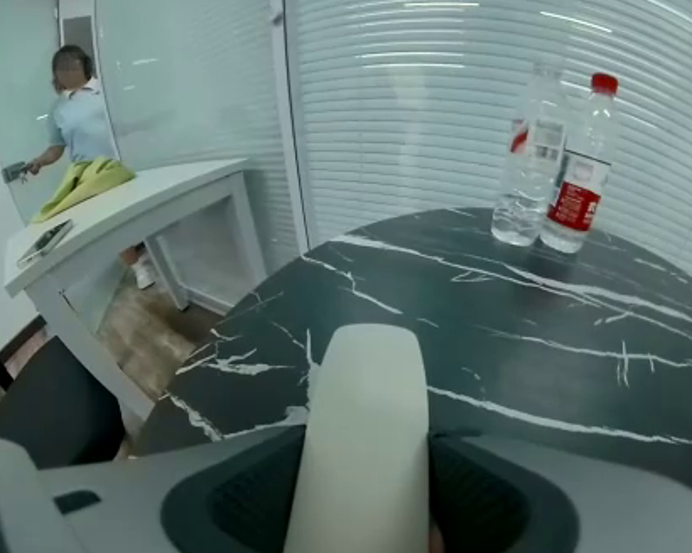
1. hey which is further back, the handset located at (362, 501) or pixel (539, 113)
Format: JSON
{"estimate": "pixel (539, 113)"}
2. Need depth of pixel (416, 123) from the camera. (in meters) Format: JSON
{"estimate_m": 0.461}
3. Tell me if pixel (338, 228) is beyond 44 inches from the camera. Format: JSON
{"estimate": false}
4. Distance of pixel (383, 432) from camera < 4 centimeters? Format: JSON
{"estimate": false}
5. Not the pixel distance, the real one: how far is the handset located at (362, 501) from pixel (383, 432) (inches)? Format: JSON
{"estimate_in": 1.2}
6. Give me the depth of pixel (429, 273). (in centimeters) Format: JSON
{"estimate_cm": 23.4}
